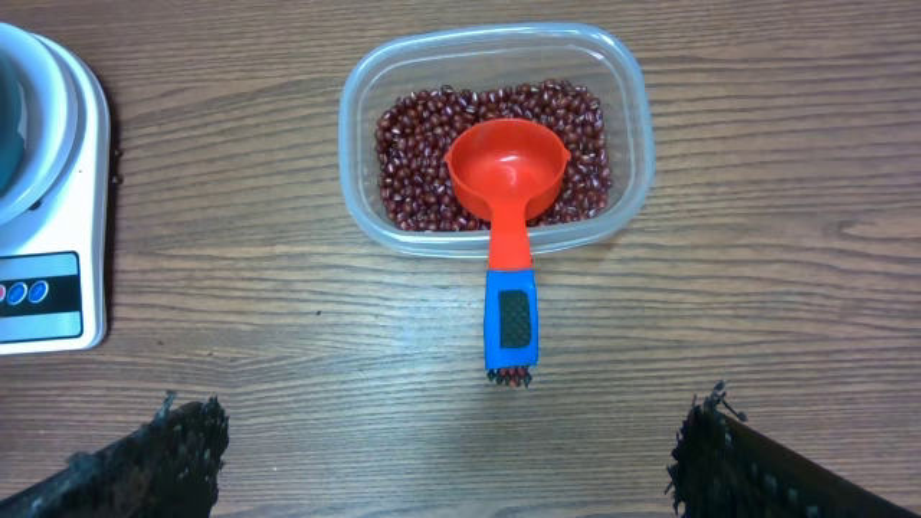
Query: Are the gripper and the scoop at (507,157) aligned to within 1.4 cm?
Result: Nope
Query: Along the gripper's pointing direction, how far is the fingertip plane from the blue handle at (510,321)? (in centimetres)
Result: 9.9 cm.
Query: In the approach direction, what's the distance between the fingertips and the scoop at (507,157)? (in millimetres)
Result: 212 mm forward.
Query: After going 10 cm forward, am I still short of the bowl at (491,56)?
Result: Yep
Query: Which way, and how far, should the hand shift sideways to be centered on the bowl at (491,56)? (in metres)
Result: Estimate: 0.018 m right.
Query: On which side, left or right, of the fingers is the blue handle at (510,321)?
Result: It's right for the blue handle at (510,321).
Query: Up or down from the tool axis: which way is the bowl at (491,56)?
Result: It's up.
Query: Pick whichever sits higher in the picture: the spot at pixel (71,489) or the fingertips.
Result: In the picture, the fingertips appear higher than the spot at pixel (71,489).
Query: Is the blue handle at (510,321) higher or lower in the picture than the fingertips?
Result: The blue handle at (510,321) is higher in the picture.
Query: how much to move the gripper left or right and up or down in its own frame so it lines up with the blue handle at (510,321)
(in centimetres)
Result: You'd move 2.2 cm right and 3.7 cm down.
